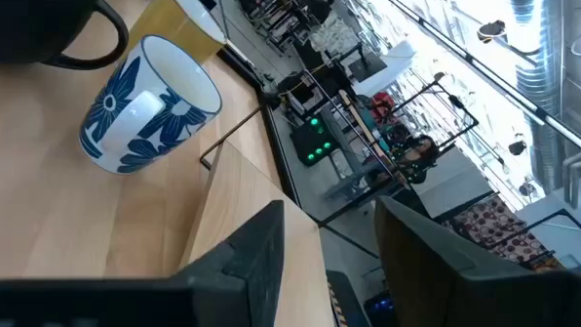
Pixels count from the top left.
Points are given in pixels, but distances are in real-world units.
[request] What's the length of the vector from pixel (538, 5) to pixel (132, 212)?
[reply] Roughly 4.17 metres.
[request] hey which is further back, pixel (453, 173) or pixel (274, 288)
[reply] Farther: pixel (453, 173)
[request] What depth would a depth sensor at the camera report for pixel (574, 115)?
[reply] Depth: 3.66 metres.
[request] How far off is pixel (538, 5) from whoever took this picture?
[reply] Depth: 3.09 metres.
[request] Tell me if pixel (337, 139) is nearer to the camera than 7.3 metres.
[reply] yes
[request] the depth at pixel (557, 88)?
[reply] It's roughly 3.62 metres from the lens.
